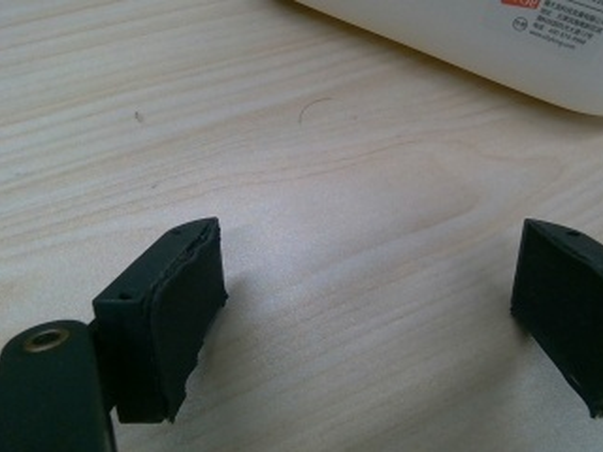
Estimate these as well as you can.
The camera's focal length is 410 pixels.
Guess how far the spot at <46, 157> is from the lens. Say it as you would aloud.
Thirteen centimetres
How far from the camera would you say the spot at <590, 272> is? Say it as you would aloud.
Six centimetres
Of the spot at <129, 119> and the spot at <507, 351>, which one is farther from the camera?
The spot at <129, 119>
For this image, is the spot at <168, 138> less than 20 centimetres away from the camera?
Yes
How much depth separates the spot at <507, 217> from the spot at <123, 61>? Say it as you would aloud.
Four centimetres
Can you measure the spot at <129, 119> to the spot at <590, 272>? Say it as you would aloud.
Thirteen centimetres
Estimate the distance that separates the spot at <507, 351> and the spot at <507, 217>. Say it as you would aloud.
Four centimetres
